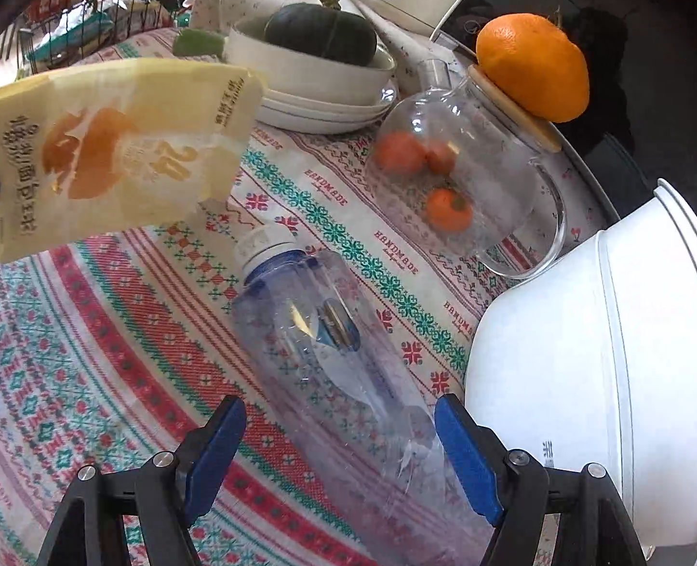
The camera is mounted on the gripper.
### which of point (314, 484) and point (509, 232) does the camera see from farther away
point (509, 232)

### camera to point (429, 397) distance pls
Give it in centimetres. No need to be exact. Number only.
17

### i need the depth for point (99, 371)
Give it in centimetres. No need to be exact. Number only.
10

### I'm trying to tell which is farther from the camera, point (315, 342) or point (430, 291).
point (430, 291)

